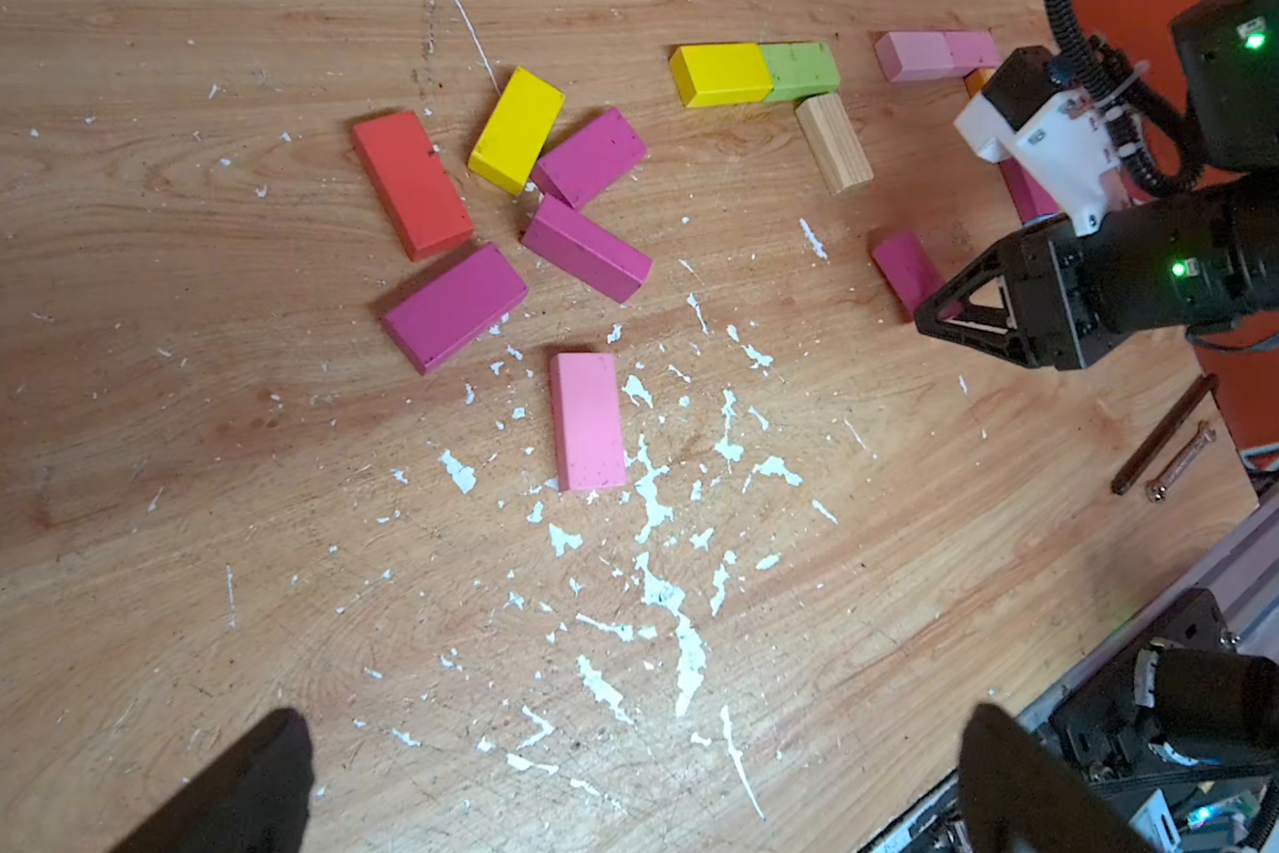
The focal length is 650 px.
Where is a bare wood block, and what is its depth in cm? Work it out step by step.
Pixel: (835, 144)
Endpoints: (813, 97), (854, 187)
Size in the image = √((854 − 813)² + (187 − 97)²) = 99 px
Physical size ≈ 6.0 cm
Distance from the camera = focal length × physical size / size in the image = 650 × 6.0 / 99 = 39.4 cm
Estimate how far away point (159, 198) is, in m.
0.26
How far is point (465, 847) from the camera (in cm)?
25.2
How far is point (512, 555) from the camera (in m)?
0.29
